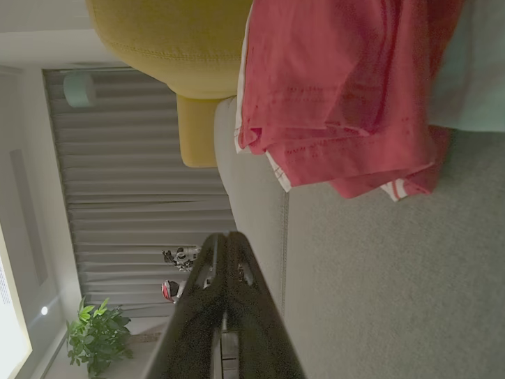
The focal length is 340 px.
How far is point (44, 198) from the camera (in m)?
3.895
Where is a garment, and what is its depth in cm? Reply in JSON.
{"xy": [348, 63], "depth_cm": 13.4}
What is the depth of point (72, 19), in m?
1.678
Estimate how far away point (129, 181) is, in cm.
396.5
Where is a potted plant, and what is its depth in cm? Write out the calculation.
Location: (97, 338)
Opposite edges: (71, 364), (121, 315)
Span in the image = sqrt((121 - 71)**2 + (364 - 315)**2) = 70 px
Actual span ~ 72.9 cm
Distance = focal length * actual span / span in the image = 340 * 72.9 / 70 = 354.1 cm
